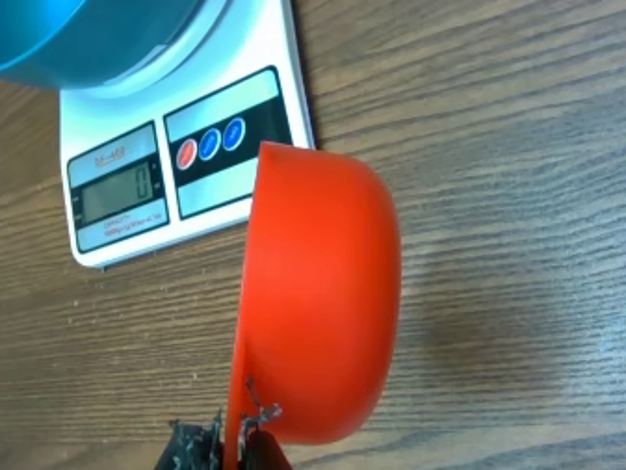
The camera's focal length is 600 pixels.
Let me know the depth of the surface at (522, 67). Reply in plain English. It's 0.243 m away.
Estimate the distance between the camera and the surface at (478, 71). Reply in plain English. The camera is 0.251 m from the surface at (478, 71).
Tell me how far into the scene the surface at (409, 253) sits, measured from the camera. Reply in plain English. The depth is 0.249 m.
is the surface at (430, 469) closer than 0.092 m to the camera no
Give me the direct distance from the surface at (522, 67) to the surface at (430, 469). Reply in plain English. Approximately 0.156 m.
What distance separates the surface at (461, 461) from the camera? Reply in plain English. I'd say 0.225 m.
What's the camera's distance to the surface at (563, 132)? Reply in plain English. About 0.231 m from the camera.
